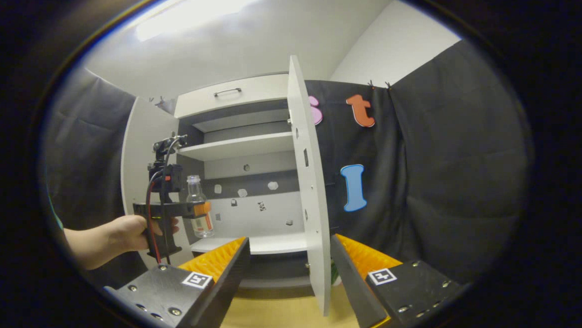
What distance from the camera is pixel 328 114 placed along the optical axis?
3.026 ft

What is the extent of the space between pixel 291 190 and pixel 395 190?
71.8 centimetres

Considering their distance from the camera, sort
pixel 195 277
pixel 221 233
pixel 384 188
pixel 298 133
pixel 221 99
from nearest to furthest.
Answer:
pixel 195 277, pixel 298 133, pixel 221 99, pixel 221 233, pixel 384 188

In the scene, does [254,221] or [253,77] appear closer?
[253,77]

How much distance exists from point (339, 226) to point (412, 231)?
60.2cm

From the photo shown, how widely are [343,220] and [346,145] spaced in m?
0.511

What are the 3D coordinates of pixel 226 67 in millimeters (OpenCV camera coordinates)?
(-828, -1440, 1621)

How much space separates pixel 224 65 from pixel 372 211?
2.346 metres

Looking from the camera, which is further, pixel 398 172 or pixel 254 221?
pixel 398 172

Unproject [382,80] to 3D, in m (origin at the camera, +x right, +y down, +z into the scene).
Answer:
(0.808, -0.849, 1.079)

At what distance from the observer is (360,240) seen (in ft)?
2.845

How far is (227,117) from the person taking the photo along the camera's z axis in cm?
65.2

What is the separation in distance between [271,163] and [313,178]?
52.8 centimetres

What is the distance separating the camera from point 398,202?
0.896 metres

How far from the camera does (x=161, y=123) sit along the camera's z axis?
0.408m

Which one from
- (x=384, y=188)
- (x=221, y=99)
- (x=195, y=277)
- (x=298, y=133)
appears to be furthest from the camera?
(x=384, y=188)

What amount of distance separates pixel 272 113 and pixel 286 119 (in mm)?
122

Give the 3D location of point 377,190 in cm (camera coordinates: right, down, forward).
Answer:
(55.4, 18.3, 90.4)

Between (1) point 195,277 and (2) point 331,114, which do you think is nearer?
(1) point 195,277

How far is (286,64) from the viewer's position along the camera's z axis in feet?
5.843

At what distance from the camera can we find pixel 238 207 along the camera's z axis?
29.68 inches

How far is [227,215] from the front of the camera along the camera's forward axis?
744 millimetres

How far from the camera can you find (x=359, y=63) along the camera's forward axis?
133.7 cm
